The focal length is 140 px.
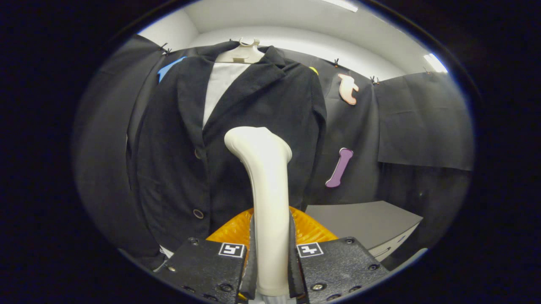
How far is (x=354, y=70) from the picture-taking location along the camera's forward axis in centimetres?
76.9

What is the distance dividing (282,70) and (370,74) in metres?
1.195

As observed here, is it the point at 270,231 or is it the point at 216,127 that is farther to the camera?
the point at 216,127

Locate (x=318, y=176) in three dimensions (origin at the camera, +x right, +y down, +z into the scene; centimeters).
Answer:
(26.4, 15.8, 77.6)

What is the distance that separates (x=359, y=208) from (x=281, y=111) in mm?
502

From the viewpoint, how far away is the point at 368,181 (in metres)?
0.807

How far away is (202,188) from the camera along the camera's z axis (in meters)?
0.186

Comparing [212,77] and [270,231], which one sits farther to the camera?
[212,77]

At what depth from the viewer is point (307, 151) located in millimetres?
236

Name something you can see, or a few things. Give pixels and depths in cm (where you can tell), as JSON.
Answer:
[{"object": "pale hanger", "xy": [244, 52]}, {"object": "garment steamer", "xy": [266, 199], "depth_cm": 11.3}, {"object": "white shirt", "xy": [222, 86], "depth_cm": 21.0}, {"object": "grey bench", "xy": [363, 221], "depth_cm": 30.4}, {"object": "black jacket", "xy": [217, 160], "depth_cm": 19.6}]

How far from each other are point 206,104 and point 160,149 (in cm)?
12.3

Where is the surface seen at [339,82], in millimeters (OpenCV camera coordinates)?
(469, -591, 762)

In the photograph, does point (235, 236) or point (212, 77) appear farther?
point (212, 77)

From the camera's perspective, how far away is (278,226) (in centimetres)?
9.6

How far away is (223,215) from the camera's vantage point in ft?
0.618

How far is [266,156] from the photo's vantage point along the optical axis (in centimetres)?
13.3

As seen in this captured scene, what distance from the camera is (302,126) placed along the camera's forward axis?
232mm

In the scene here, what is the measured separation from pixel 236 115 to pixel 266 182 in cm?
14.4
